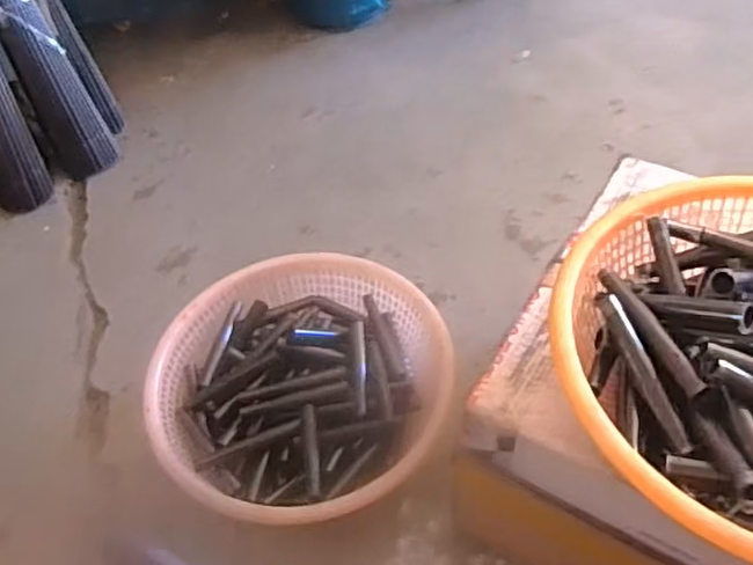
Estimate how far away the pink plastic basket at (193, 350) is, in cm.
105.2
